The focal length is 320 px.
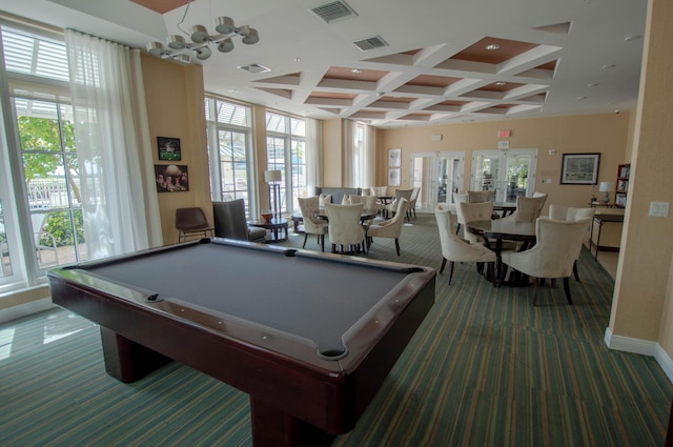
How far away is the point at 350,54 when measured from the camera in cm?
437

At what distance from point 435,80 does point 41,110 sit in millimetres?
6203

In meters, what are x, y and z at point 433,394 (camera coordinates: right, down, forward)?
(0.66, 1.17, 2.15)

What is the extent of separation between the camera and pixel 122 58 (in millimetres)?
3957

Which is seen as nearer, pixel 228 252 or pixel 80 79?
pixel 228 252

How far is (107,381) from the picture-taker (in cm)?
234

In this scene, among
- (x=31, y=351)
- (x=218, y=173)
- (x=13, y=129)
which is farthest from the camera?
(x=218, y=173)

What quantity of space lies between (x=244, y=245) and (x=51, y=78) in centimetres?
314

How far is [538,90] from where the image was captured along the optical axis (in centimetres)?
650

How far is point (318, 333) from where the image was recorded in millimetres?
1345

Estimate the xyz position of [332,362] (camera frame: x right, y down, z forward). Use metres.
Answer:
(-0.01, 0.46, 1.05)

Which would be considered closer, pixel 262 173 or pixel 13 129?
pixel 13 129

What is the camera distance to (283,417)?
1.45 m

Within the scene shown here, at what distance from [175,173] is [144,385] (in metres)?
3.32

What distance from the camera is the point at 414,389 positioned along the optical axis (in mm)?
2197

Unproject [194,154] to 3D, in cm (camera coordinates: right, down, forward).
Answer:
(-224, -109, 496)

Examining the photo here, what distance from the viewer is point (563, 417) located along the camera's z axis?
195cm

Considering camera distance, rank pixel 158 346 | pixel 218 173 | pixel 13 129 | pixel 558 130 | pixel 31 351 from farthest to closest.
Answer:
pixel 558 130 → pixel 218 173 → pixel 13 129 → pixel 31 351 → pixel 158 346

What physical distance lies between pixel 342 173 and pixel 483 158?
15.6 feet

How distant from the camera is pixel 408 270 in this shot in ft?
6.91

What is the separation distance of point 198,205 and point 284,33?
288cm

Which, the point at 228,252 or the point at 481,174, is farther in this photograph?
the point at 481,174

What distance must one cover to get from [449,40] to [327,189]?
5646 millimetres
